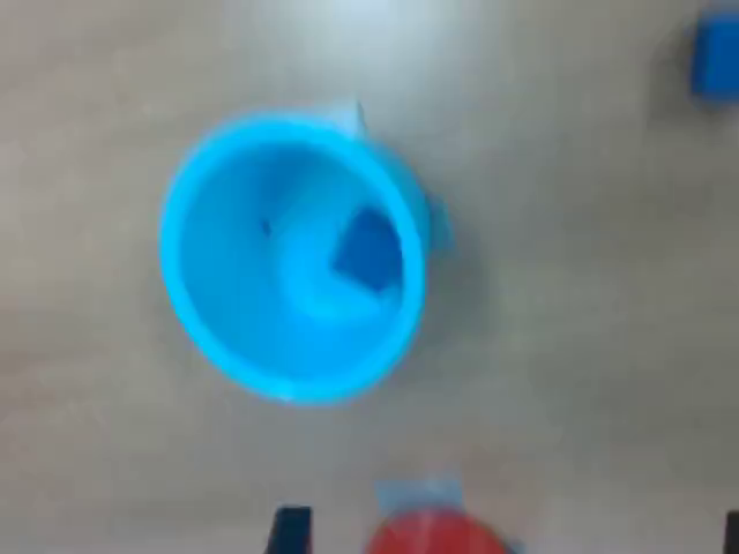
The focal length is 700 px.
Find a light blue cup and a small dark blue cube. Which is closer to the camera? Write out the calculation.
Light blue cup: pixel (296, 236), depth ≈ 32.5 cm
Small dark blue cube: pixel (717, 39), depth ≈ 24.5 cm
Depths: 24.5 < 32.5
Closer: small dark blue cube
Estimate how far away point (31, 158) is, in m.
0.35
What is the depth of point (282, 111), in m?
0.32
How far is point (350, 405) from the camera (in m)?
0.35
